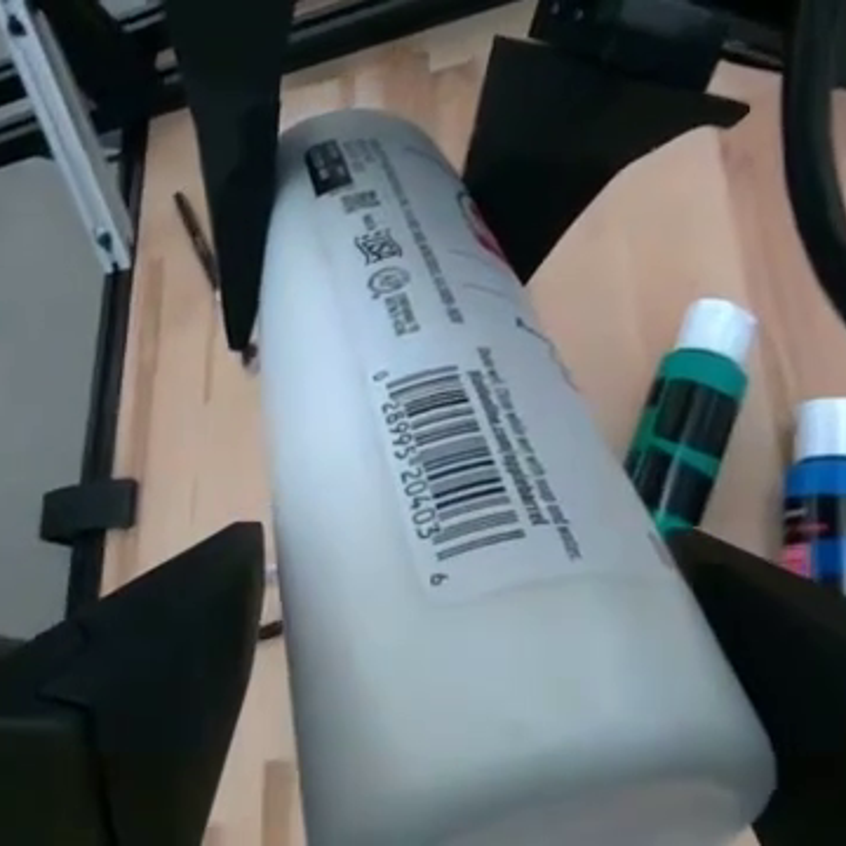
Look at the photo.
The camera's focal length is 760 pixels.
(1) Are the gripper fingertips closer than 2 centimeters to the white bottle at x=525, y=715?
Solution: no
